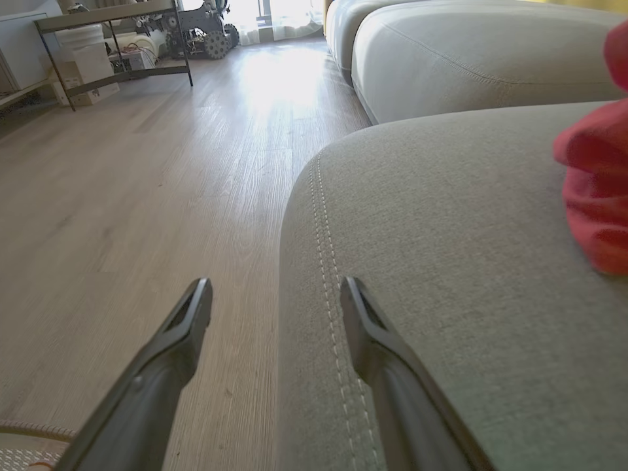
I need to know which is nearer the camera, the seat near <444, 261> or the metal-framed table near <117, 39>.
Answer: seat
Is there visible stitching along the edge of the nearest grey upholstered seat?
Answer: Yes, there is.
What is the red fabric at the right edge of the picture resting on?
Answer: The grey upholstered seat
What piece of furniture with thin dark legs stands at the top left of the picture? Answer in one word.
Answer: Table
